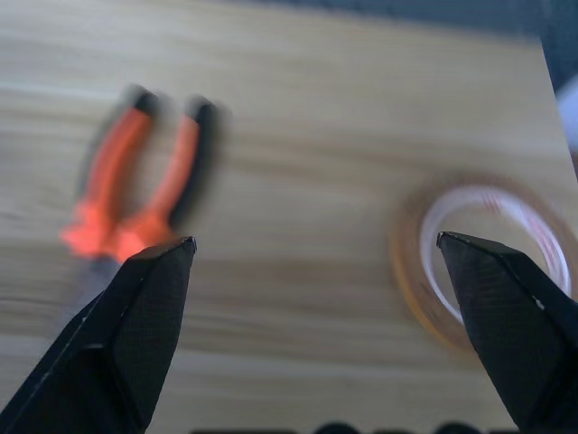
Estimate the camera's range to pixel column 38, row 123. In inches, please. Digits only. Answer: 7.5
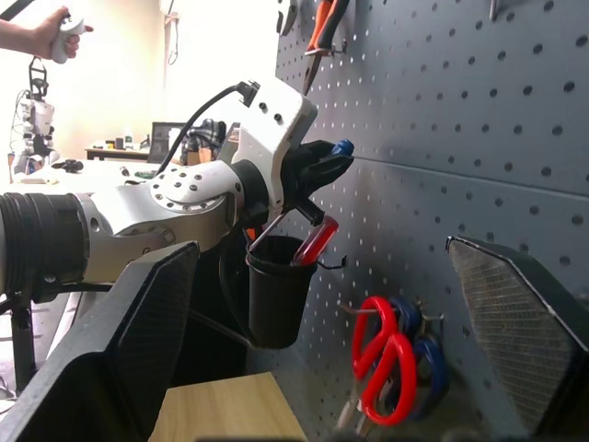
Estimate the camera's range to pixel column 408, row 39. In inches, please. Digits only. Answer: 12.0
